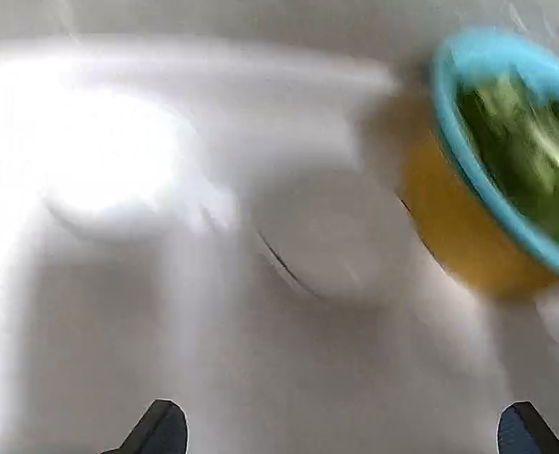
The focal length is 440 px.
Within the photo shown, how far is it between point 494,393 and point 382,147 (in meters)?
0.258

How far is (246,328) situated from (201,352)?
1.45 inches

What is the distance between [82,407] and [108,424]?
0.019 metres

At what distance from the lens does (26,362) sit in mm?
239

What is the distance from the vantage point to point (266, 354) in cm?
29.0

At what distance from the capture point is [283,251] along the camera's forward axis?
334 millimetres

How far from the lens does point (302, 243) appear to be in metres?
0.344

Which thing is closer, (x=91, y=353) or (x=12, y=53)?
(x=91, y=353)

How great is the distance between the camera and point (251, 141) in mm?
388

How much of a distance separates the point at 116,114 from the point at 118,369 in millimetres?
221

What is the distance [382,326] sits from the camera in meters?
0.327

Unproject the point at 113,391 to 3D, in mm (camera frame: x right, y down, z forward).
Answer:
(-105, 96, 244)

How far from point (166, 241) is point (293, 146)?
15.0cm

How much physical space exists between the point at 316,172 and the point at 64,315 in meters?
0.238

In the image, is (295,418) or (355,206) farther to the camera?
(355,206)

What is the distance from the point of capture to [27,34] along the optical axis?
346 millimetres

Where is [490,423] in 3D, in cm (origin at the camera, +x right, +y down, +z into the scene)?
(17.2, 15.9, 30.6)

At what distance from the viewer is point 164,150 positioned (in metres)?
0.357

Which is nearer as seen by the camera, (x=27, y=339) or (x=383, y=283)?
(x=27, y=339)

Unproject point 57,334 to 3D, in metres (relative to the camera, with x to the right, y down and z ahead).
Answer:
(-0.146, 0.063, 0.255)

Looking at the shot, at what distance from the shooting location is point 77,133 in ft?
1.133
